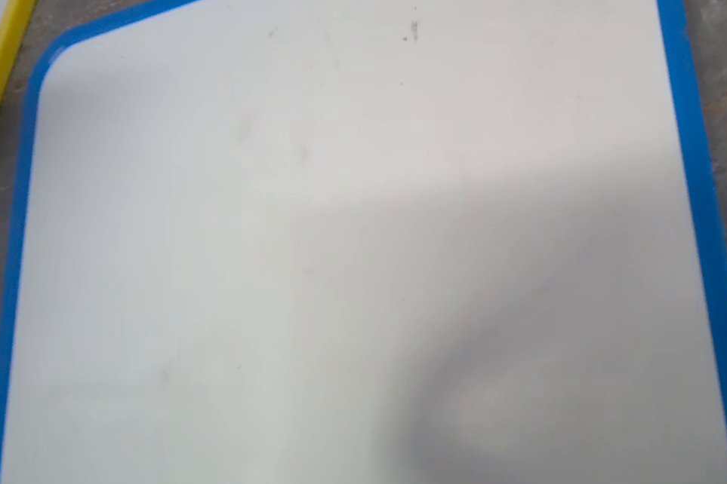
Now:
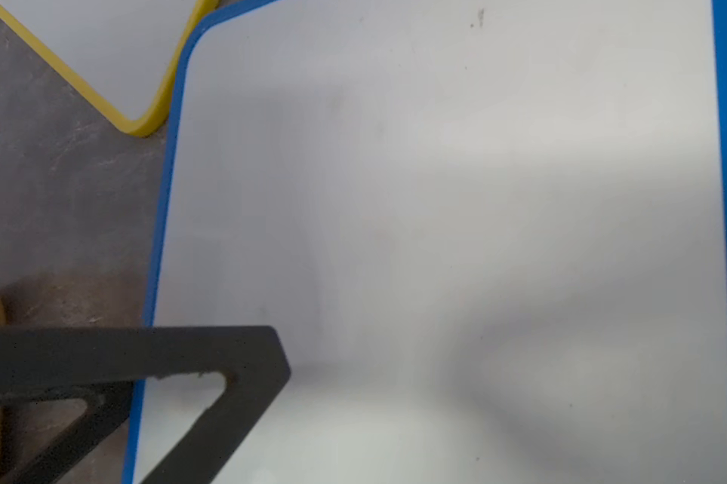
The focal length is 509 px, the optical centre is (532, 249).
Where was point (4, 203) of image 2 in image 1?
out of view
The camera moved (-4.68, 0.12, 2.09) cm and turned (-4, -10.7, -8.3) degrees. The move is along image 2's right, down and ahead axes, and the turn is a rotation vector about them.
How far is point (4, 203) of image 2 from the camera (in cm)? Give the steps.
Match in image 1: out of view, so can't triangulate
Depth by eye ≈ 26.7 cm
